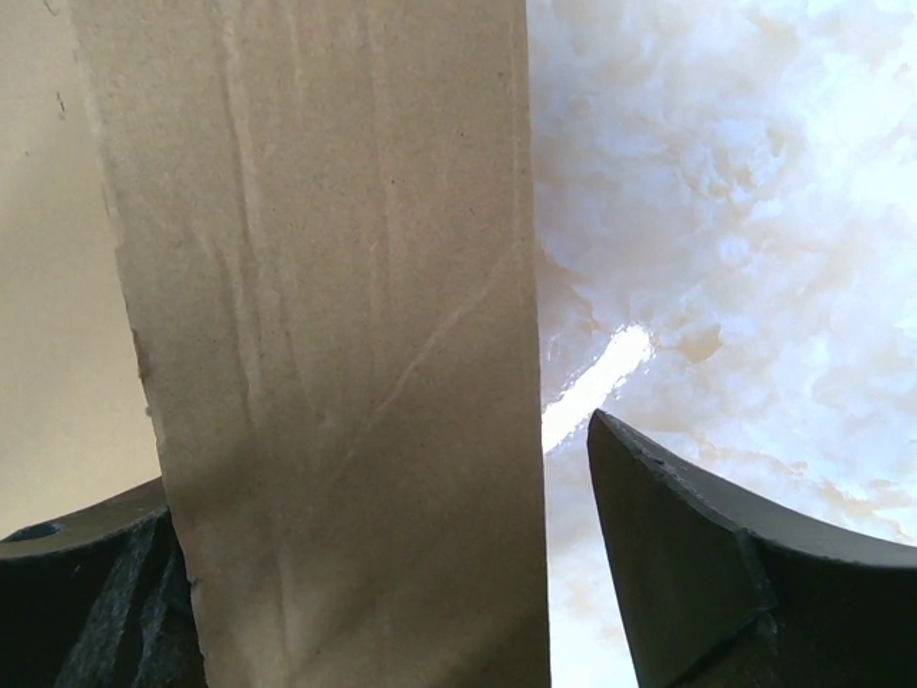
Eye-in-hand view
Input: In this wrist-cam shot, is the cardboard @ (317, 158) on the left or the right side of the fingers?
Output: Left.
